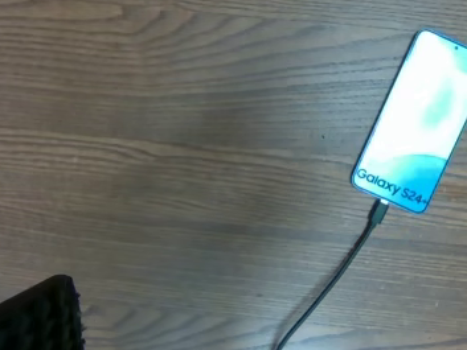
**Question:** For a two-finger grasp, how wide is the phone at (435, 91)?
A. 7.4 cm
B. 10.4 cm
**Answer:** A.

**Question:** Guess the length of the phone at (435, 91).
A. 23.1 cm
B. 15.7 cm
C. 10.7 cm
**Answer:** B.

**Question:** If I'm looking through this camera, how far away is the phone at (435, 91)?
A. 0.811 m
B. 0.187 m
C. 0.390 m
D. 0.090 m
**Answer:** C.

